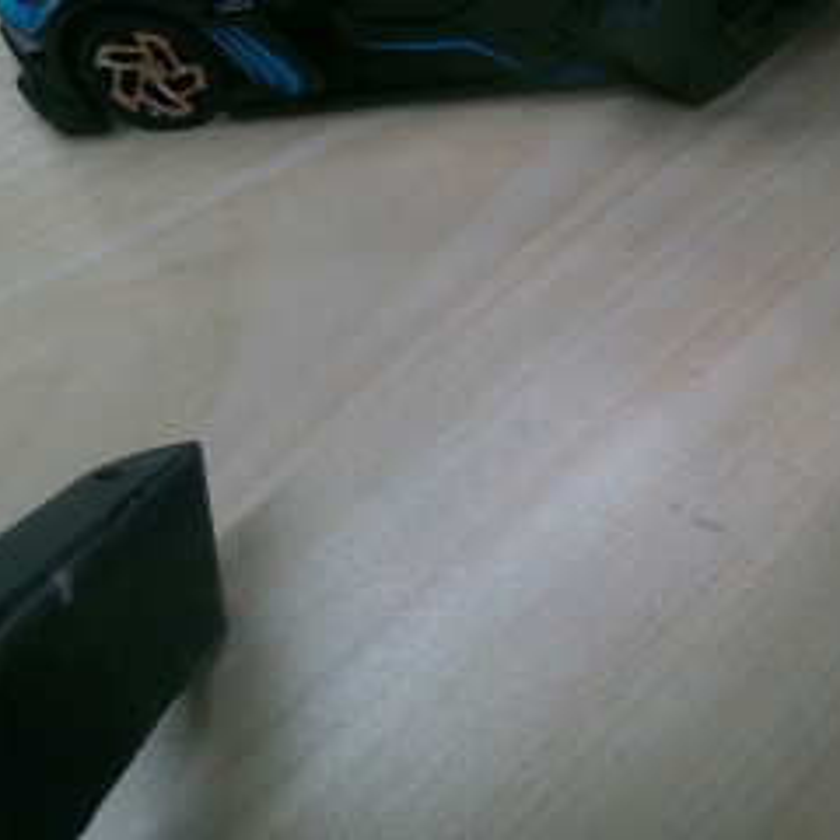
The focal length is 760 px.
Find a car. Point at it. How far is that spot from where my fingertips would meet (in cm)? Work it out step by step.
Where the fingertips would meet: pixel (572, 470), depth ≈ 11.4 cm
Car: pixel (295, 54), depth ≈ 12.7 cm
Ahead = object depth - fingertip depth = 12.7 - 11.4 = 1.3 cm
Right of the fingertips ≈ -4.5 cm
Down from the fingertips ≈ -6.9 cm
Total distance = sqrt(ahead^2 + right^2 + down^2) = sqrt(1.3^2 + (-4.5)^2 + (-6.9)^2) = 8.3 cm
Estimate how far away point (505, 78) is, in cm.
13.5
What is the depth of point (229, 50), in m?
0.126
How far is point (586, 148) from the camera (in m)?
0.133
